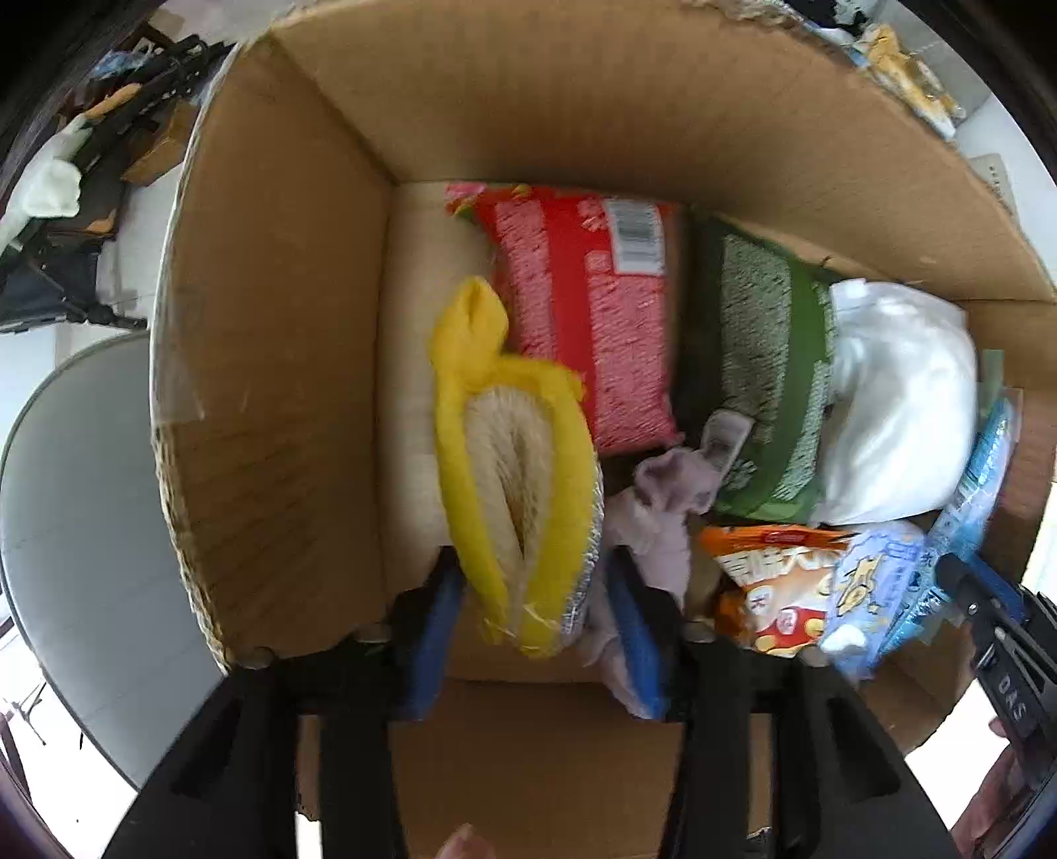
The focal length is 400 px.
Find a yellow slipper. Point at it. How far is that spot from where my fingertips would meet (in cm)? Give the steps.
Where the fingertips would meet: pixel (531, 553), depth ≈ 13.1 cm
Yellow slipper: pixel (516, 476), depth ≈ 8.7 cm
Ahead = object depth − fingertip depth = 8.7 − 13.1 = -4.4 cm
Right of the fingertips ≈ -0.3 cm
Down from the fingertips ≈ -2.9 cm
Distance = √(ahead² + right² + down²) = √((-4.4)² + (-0.3)² + (-2.9)²) = 5.3 cm
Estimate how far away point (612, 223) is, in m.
0.111
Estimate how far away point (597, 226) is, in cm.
11.0
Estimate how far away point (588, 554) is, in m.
0.084
